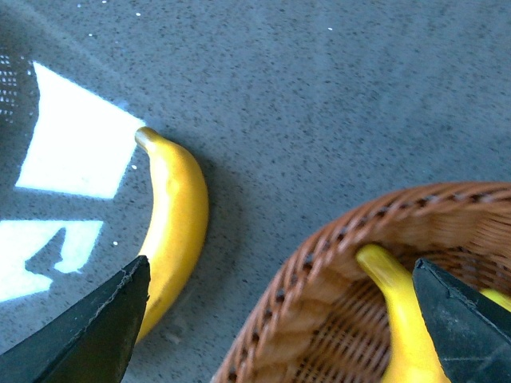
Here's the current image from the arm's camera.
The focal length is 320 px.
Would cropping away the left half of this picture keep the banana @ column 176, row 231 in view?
no

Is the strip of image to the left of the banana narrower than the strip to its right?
yes

